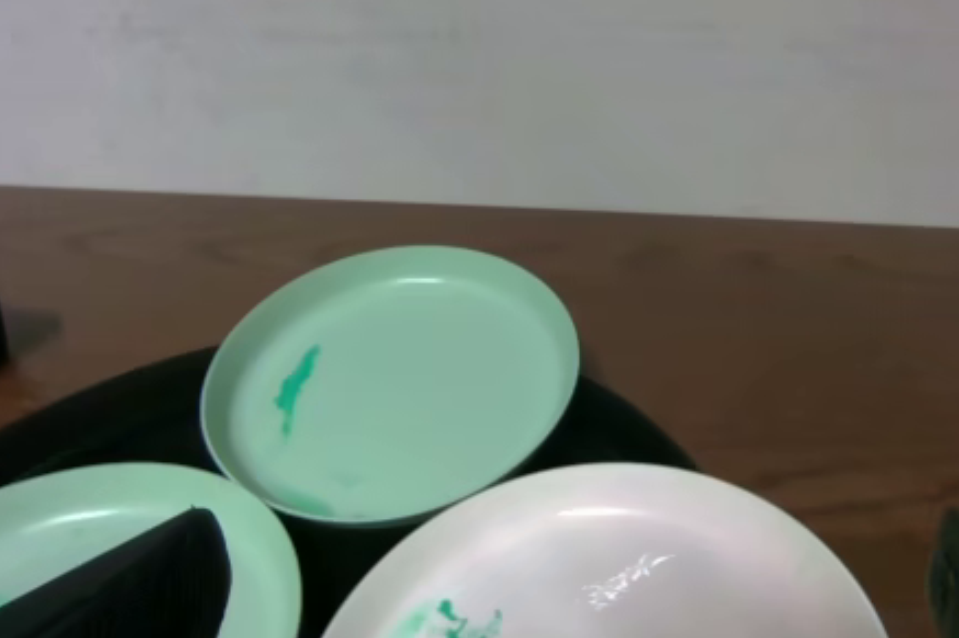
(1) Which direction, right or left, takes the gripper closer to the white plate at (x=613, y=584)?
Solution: Right.
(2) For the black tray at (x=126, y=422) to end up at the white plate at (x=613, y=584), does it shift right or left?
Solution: Right.
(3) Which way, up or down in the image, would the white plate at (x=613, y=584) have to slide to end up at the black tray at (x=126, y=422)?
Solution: Up.
